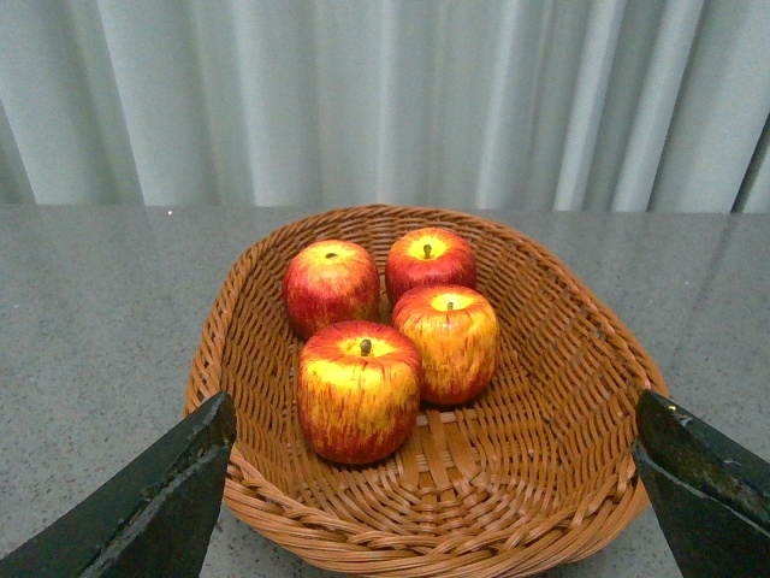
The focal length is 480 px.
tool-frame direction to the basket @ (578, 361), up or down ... Down.
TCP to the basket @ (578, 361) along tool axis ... 6.0 in.
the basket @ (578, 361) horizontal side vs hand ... Right.
